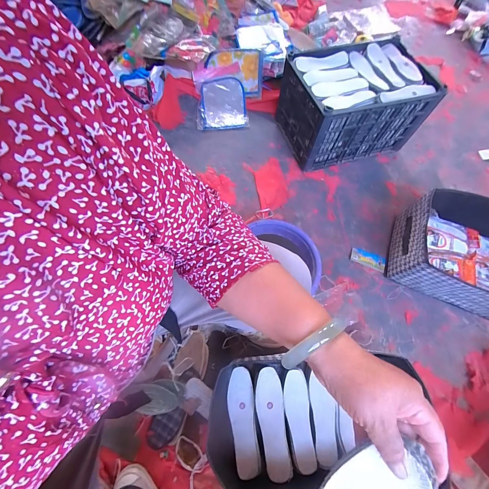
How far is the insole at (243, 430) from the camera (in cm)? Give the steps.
Edge pixels: (237, 366), (249, 479)
Physical size ≈ 28.7 cm
Apparent size = √((249 − 237)² + (479 − 366)²) = 114 px
Focal length ≈ 240 px
Distance = focal length × physical size / apparent size = 240 × 28.7 / 114 = 60.4 cm
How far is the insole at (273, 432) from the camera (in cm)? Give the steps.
Edge pixels: (264, 367), (280, 483)
Physical size ≈ 29.3 cm
Apparent size = √((280 − 264)² + (483 − 367)²) = 117 px
Distance = focal length × physical size / apparent size = 240 × 29.3 / 117 = 60.1 cm
